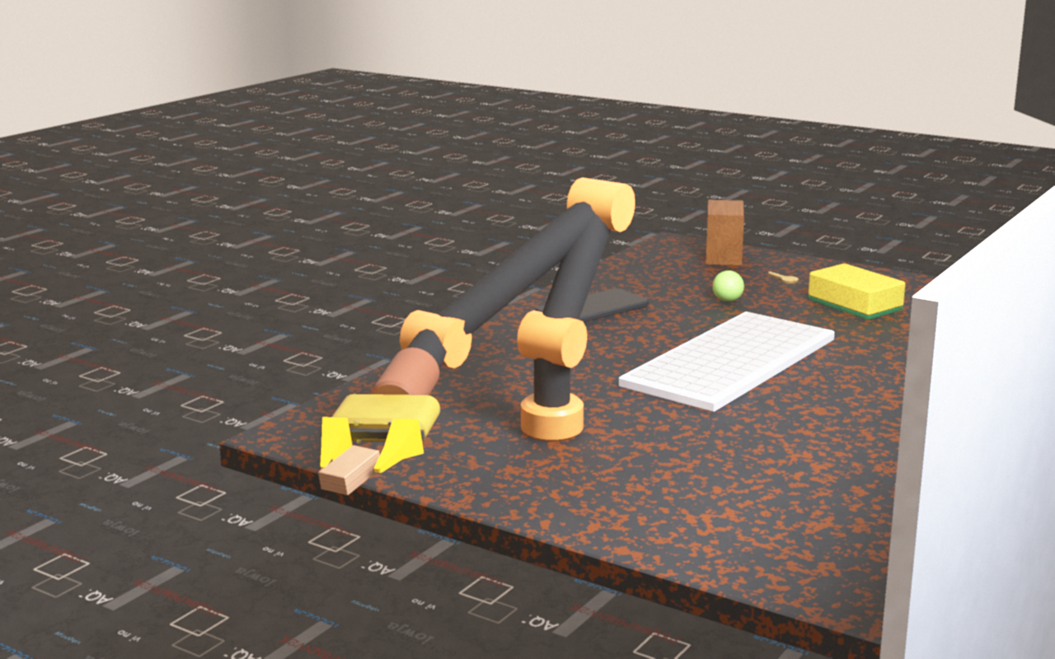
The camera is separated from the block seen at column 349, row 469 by 1.28 meters.
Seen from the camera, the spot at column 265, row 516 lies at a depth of 2.87 meters.
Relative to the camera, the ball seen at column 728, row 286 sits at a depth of 1.99 meters.
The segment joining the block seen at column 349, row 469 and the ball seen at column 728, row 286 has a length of 0.85 meters.
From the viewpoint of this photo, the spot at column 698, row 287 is 2.07 meters away.
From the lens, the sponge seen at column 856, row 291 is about 1.94 meters away.
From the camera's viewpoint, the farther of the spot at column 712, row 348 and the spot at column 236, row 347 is the spot at column 236, row 347.
